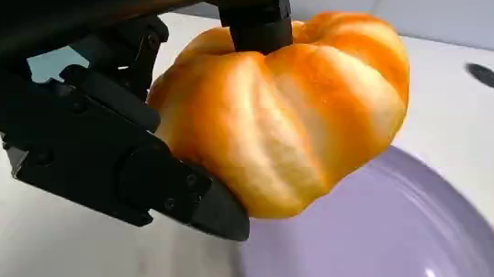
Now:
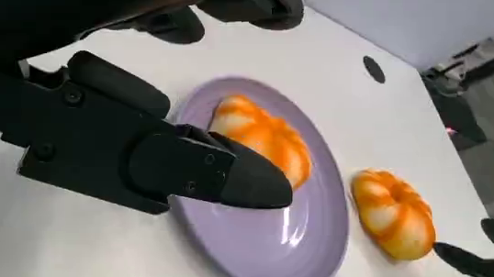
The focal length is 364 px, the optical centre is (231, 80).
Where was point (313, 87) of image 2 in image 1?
[411, 115]
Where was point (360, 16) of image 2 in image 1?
[444, 21]
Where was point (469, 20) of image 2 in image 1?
out of view
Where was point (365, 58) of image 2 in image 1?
[468, 65]
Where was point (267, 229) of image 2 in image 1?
out of view
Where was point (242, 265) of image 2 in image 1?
out of view
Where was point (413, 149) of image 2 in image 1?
out of view
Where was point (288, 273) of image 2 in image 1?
out of view
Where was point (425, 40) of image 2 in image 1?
out of view
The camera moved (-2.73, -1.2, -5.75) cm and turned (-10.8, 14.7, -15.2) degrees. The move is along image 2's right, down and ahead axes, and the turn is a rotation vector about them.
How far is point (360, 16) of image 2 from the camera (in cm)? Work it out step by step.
In image 1: (444, 21)
Lens distortion: small
Without the rotation = (444, 21) rotated by (10.8, -14.7, 15.2) degrees = (354, 2)
Parallax in y = 2 − 16 = -14 px
Pixels from centre = 2 − 80 = -78 px
Depth = (focal length × move down − pixels from centre × move ahead) ÷ parallax = (364 × (-1.2) − (-78) × (-5.75)) ÷ (-14) = (-436.8 − 448.5) ÷ (-14) = -885.3 ÷ (-14) = 63.2 cm
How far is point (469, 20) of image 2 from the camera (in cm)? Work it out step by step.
In image 1: out of view, so can't triangulate
Depth by eye ≈ 63.9 cm
